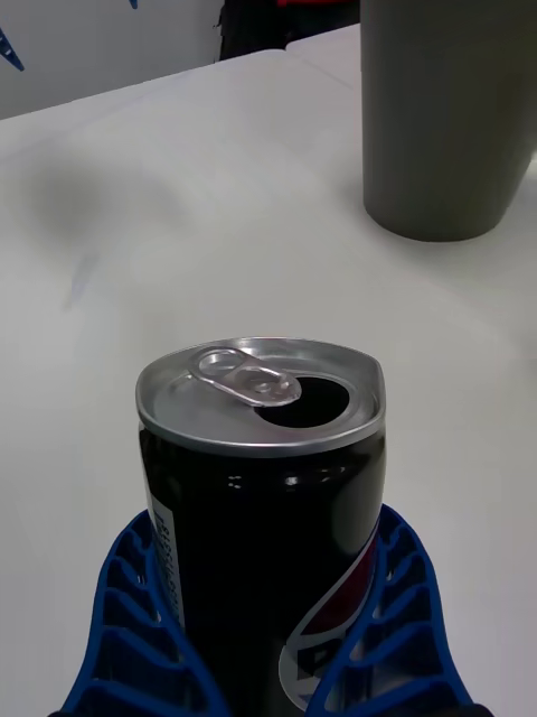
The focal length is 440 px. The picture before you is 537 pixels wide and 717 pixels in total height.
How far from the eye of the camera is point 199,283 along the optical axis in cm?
43.8

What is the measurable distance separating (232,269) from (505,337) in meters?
0.259

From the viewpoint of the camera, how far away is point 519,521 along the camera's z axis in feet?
0.895

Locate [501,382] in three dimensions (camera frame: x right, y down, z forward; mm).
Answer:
(185, 16, 340)

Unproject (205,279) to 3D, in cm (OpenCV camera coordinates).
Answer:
(-5.9, -8.2, 44.1)

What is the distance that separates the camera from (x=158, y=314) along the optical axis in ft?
1.362

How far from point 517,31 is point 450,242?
0.606ft

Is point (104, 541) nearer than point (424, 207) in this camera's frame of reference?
Yes

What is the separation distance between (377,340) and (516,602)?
0.207m

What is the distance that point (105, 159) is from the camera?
62.4 centimetres

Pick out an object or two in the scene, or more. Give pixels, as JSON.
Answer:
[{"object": "small black drink can", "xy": [263, 493]}]

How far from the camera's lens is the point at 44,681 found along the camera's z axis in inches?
9.31

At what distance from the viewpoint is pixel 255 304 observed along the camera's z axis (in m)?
0.413

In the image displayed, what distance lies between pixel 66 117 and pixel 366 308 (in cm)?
65.1

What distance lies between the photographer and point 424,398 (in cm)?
33.5

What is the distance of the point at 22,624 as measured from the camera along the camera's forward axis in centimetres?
25.6

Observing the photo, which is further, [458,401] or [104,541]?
[458,401]
